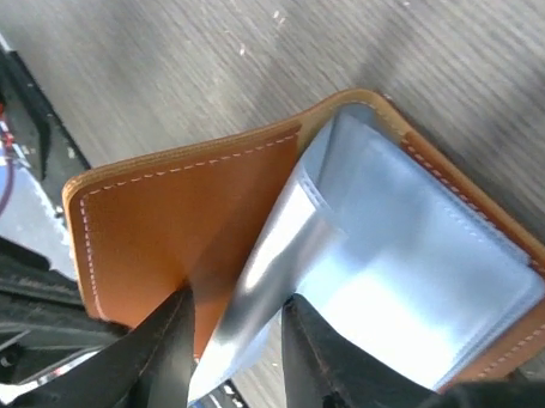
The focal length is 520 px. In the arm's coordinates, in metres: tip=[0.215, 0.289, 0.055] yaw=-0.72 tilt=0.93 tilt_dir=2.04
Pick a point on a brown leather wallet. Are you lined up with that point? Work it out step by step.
Brown leather wallet: at (168, 208)
Going straight down, the gripper lands at: (234, 302)
Gap right in the image ≈ 0.000 m
Gap up in the image ≈ 0.037 m
Image right, in the arm's axes = (cos(yaw), sin(yaw)) = (cos(-0.72), sin(-0.72)) = (0.752, -0.659)
Image up, in the arm's axes = (-sin(yaw), cos(yaw)) = (0.659, 0.752)
Move = gap right · image right + gap up · image up = 0.000 · (0.752, -0.659) + 0.037 · (0.659, 0.752) = (0.024, 0.028) m
Target = tip + move = (0.215, 0.289) + (0.024, 0.028) = (0.239, 0.317) m
Distance to move = √(0.024² + 0.028²) = 0.037 m
Lined up (within 0.02 m)? 0.037 ≥ 0.02, so no
